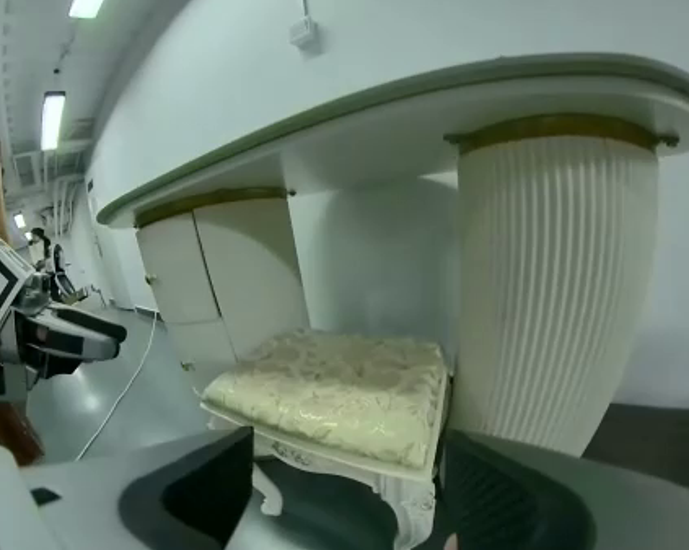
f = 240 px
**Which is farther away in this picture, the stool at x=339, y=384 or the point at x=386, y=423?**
The stool at x=339, y=384

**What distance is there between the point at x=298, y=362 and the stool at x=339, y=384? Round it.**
10 cm

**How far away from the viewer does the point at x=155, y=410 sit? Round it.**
88 cm

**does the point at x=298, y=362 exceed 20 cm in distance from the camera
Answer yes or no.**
Yes

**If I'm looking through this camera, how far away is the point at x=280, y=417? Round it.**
27 cm

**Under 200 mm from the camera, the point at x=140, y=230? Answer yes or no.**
No

